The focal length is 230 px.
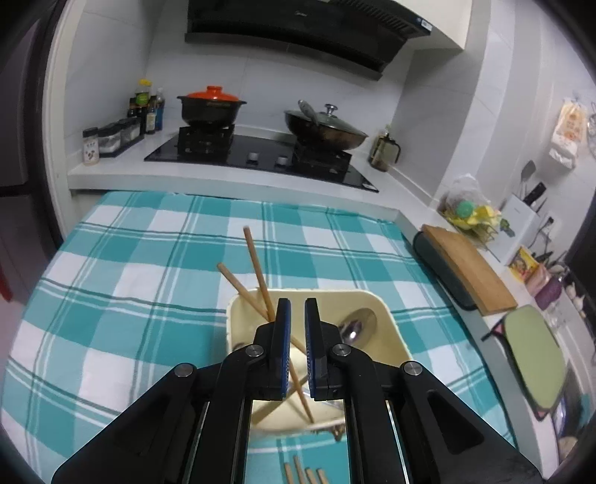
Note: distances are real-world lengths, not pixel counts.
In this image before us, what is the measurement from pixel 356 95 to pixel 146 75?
38.28 inches

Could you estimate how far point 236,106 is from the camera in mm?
607

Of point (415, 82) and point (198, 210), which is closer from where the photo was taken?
point (198, 210)

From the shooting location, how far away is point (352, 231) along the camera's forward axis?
1.802ft

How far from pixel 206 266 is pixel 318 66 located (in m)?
0.97

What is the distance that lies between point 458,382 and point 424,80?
1.14 m

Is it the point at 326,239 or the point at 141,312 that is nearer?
the point at 141,312

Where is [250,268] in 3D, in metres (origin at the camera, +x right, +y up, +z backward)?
(-0.074, -0.037, -0.369)

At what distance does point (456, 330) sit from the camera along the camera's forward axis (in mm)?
359

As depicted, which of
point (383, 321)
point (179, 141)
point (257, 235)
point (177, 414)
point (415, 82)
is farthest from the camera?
point (415, 82)

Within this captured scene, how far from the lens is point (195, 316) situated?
27.6cm

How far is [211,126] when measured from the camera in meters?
0.61

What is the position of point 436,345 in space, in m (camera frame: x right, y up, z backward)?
(0.246, -0.173, -0.322)

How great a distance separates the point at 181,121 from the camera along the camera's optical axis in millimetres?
831

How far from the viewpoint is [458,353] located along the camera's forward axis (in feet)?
1.02

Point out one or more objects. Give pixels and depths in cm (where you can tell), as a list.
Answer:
- metal spoon [358,325]: 23.2 cm
- cream utensil holder [387,317]: 21.0 cm
- chopstick [256,267]
- teal checked tablecloth [130,298]: 25.9 cm

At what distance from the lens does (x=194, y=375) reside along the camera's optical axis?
0.07 metres

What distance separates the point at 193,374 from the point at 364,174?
0.89 m
